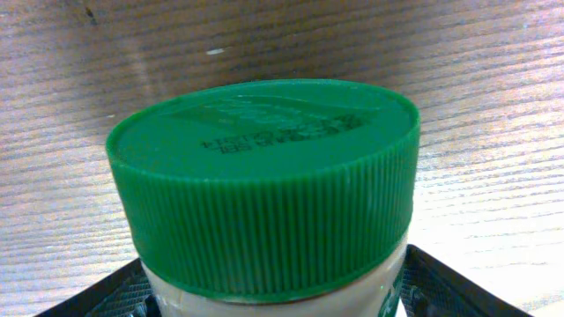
To line the gripper up with the green ribbed lid in its own frame, it must move five centimetres up.
Relative to the camera, the green ribbed lid sits at a depth of six centimetres.
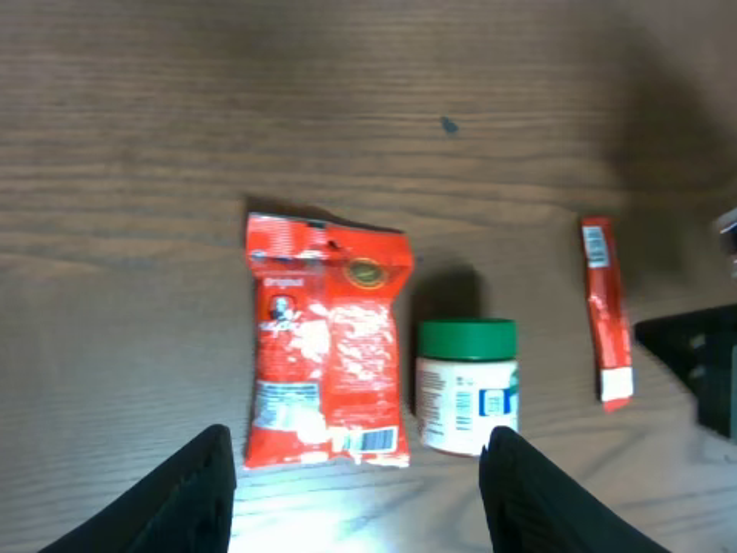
Relative to the camera, the thin red crinkly packet at (330,269) sits at a depth of thirty-three centimetres.
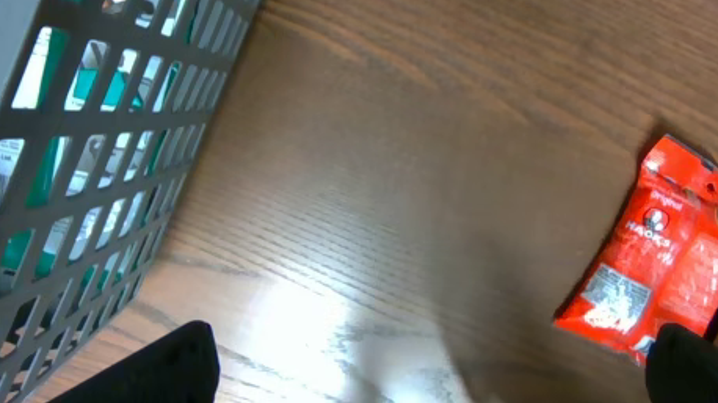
Relative to the camera, the red snack packet at (695,220) sits at a depth of thirty-seven centimetres.
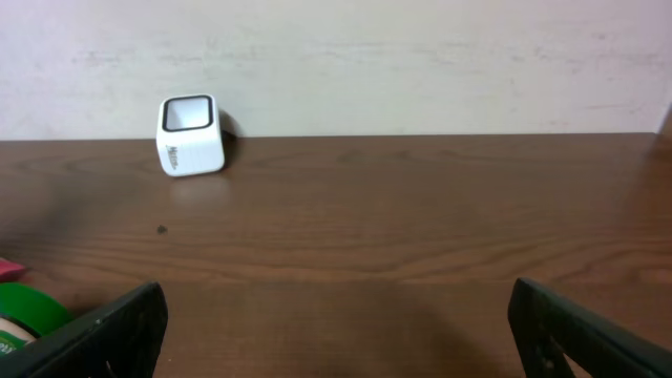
Relative to the camera, the green ribbed lid sits at a depth of twenty-three centimetres.
